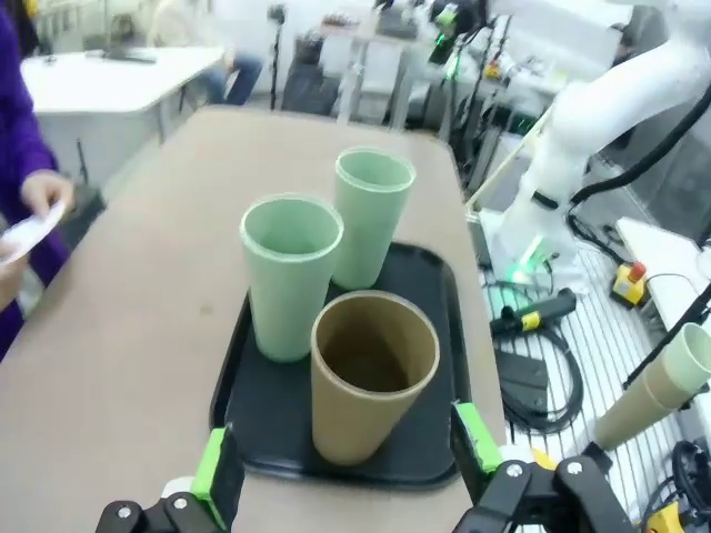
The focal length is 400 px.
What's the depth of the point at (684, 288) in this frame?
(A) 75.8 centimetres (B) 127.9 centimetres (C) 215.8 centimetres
A
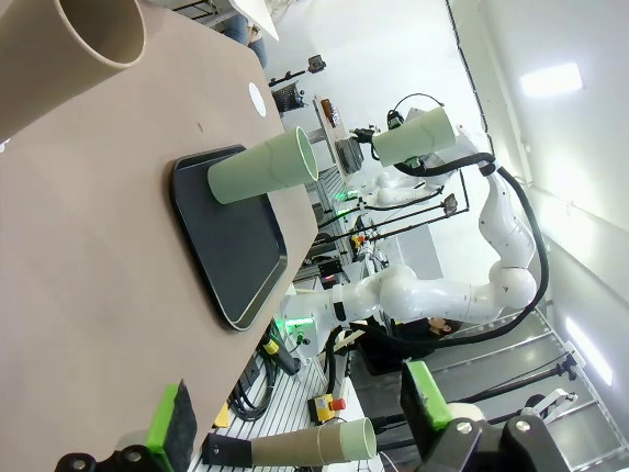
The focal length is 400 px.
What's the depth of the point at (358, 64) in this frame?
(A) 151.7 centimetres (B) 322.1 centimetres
B
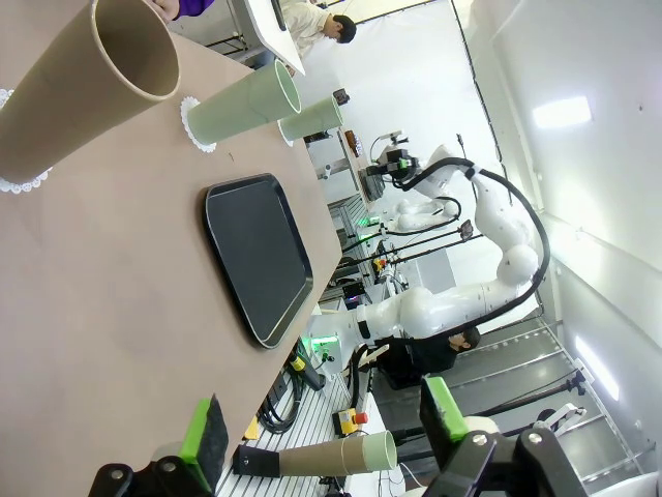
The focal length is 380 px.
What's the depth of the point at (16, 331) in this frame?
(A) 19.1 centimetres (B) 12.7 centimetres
A
